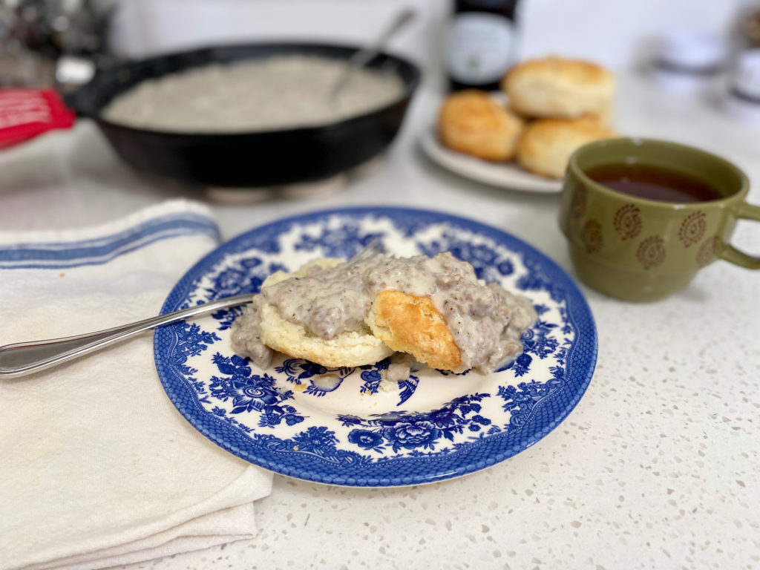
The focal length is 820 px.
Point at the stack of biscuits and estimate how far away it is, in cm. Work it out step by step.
Position in the image: (532, 116)
Endpoints: (439, 136), (612, 96)
Size in the image = √((612 − 439)² + (136 − 96)²) = 178 px
Actual size ≈ 12.3 cm
Depth = focal length × actual size ÷ size in the image = 820 × 12.3 ÷ 178 = 56.7 cm
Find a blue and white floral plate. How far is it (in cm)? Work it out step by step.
Position in the image: (358, 399)
Endpoints: (157, 362), (595, 359)
Size in the image = √((595 − 157)² + (362 − 359)²) = 438 px
Actual size ≈ 20.1 cm
Depth = focal length × actual size ÷ size in the image = 820 × 20.1 ÷ 438 = 37.6 cm
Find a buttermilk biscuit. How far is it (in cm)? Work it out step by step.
Position in the image: (313, 344)
Endpoints: (260, 306), (375, 361)
Size in the image = √((375 − 260)² + (361 − 306)²) = 127 px
Actual size ≈ 5.9 cm
Depth = focal length × actual size ÷ size in the image = 820 × 5.9 ÷ 127 = 38.1 cm
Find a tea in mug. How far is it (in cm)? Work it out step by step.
Position in the image: (653, 182)
Endpoints: (586, 171), (721, 196)
Size in the image = √((721 − 586)² + (196 − 171)²) = 137 px
Actual size ≈ 7.8 cm
Depth = focal length × actual size ÷ size in the image = 820 × 7.8 ÷ 137 = 46.7 cm
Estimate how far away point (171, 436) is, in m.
0.358
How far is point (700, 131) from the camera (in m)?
0.693
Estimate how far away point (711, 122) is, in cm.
71.4
